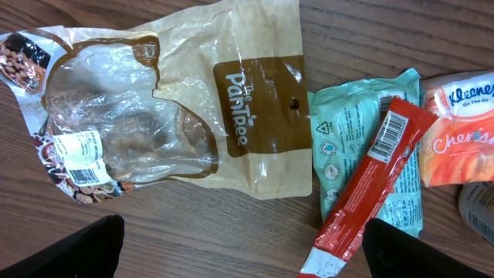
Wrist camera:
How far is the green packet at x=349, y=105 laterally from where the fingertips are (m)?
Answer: Right by 0.073 meters.
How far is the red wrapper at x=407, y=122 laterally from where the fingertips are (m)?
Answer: Right by 0.106 meters.
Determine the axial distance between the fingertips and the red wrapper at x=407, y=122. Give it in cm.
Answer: 8.1 centimeters.
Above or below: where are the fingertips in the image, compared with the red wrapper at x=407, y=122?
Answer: Below.
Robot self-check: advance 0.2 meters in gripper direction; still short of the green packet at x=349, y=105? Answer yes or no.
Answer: No.
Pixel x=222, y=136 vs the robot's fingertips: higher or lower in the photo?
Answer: Higher.
